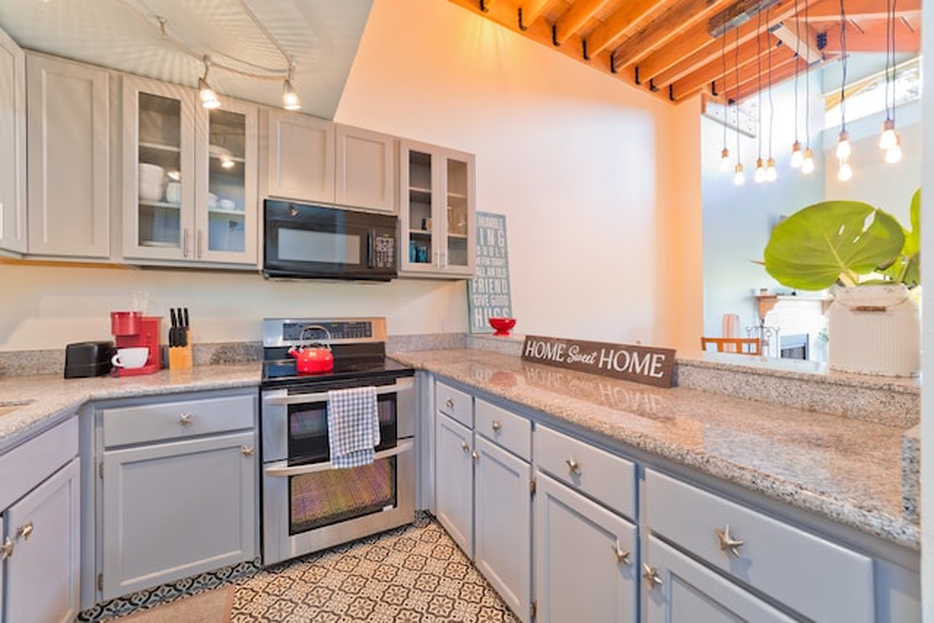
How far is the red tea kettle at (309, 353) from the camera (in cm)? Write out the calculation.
Opposite edges: (311, 324), (311, 375)
Actual size across the view ~ 25.9 cm
Apparent size = 375 - 324 = 51 px
Focal length ~ 390 px
Depth = focal length * actual size / apparent size = 390 * 25.9 / 51 = 198.1 cm
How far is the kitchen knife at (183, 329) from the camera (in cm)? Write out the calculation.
Opposite edges: (182, 309), (185, 346)
Actual size across the view ~ 19.7 cm
Apparent size = sqrt((185 - 182)**2 + (346 - 309)**2) = 37 px
Depth = focal length * actual size / apparent size = 390 * 19.7 / 37 = 207.6 cm
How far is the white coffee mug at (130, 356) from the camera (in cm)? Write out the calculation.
Opposite edges: (111, 359), (148, 359)
Actual size across the view ~ 17.0 cm
Apparent size = 148 - 111 = 37 px
Depth = focal length * actual size / apparent size = 390 * 17.0 / 37 = 179.2 cm
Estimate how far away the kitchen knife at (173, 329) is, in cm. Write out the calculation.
Opposite edges: (174, 307), (172, 346)
Actual size across the view ~ 19.9 cm
Apparent size = sqrt((174 - 172)**2 + (346 - 307)**2) = 39 px
Depth = focal length * actual size / apparent size = 390 * 19.9 / 39 = 199.0 cm
